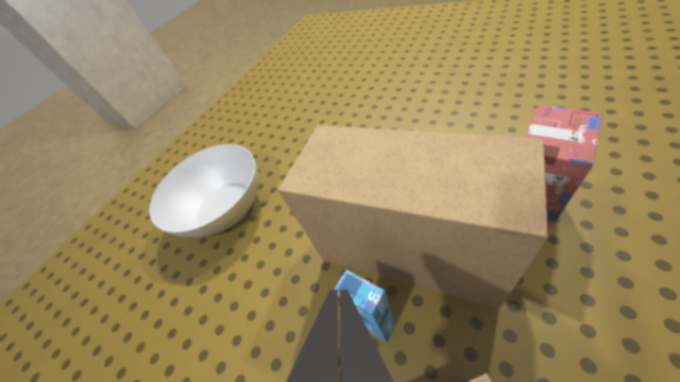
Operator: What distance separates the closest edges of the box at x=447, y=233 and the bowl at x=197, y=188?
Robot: 12 cm
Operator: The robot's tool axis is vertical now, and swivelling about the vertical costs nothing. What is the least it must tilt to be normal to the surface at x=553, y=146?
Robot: 0 deg
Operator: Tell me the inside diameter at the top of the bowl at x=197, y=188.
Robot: 17 cm
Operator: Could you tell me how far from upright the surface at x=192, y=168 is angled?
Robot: 19 deg
